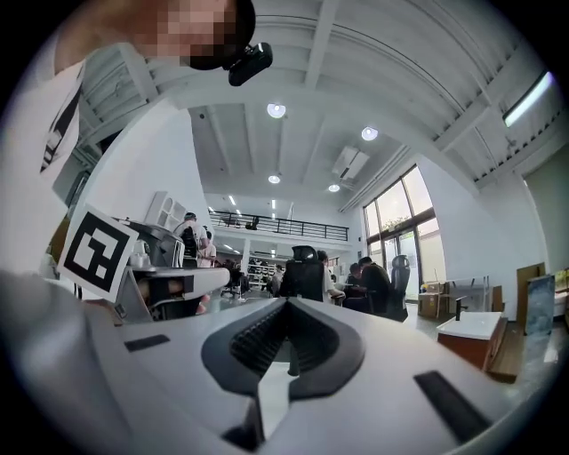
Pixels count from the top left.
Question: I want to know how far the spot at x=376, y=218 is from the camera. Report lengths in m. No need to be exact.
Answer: 5.3 m from the camera.

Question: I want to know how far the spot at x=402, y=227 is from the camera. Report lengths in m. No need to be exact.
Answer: 3.9 m from the camera.

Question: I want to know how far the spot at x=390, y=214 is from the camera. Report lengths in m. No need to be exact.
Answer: 4.5 m from the camera.

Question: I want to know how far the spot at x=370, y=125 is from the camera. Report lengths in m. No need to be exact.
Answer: 1.1 m from the camera.

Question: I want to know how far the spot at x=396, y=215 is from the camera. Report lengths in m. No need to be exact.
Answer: 4.2 m from the camera.

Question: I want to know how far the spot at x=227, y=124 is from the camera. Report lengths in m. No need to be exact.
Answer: 4.3 m from the camera.

